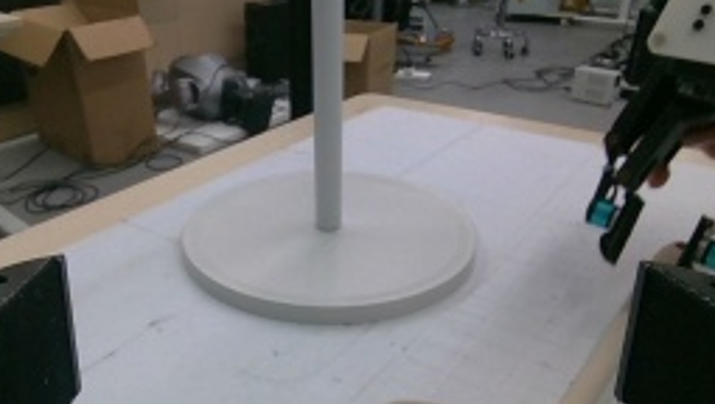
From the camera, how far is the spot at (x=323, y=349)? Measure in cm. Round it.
33 cm

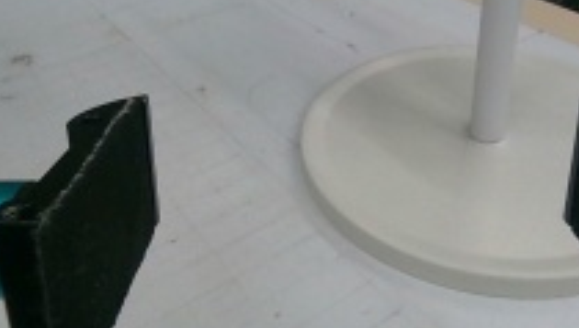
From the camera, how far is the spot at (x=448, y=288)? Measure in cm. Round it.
27 cm

